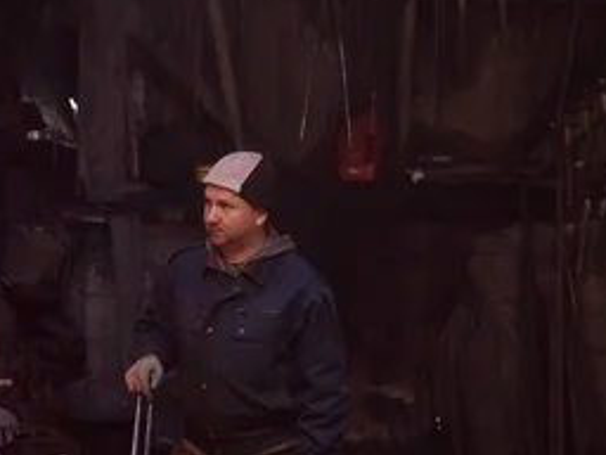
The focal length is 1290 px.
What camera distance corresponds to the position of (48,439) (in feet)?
27.3

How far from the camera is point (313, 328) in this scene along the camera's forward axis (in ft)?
19.0

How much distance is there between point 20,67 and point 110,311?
1.77 m

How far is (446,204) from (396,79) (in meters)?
1.00

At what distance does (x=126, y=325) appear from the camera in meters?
8.72

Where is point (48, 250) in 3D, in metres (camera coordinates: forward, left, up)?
(8.59, 1.69, -0.15)

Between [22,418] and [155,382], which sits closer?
[155,382]

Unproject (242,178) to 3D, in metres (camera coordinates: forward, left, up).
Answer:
(5.63, 0.26, 0.21)

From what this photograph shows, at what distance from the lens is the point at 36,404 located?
8.60 metres

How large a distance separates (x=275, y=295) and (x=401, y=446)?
389 centimetres

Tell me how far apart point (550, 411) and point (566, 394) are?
0.59 ft

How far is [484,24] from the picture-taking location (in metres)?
9.45

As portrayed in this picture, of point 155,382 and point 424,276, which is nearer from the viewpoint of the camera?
point 155,382

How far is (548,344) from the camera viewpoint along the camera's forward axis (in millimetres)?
9542

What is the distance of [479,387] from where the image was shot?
9.47m

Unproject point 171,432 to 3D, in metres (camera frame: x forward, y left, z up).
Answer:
(8.75, 0.89, -1.39)

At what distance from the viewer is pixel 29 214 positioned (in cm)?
899

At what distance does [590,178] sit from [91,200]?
359 centimetres

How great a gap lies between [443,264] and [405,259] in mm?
291

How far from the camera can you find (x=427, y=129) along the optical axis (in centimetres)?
944
